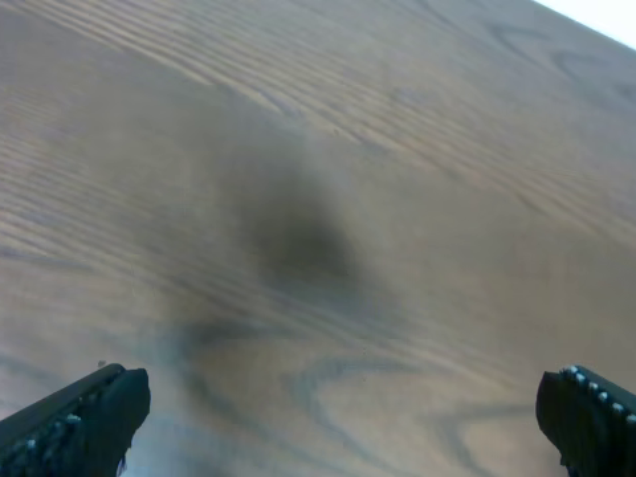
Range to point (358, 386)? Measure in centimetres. 30.1 cm
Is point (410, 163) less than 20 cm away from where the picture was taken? nope
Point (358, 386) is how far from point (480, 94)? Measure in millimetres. 335 mm
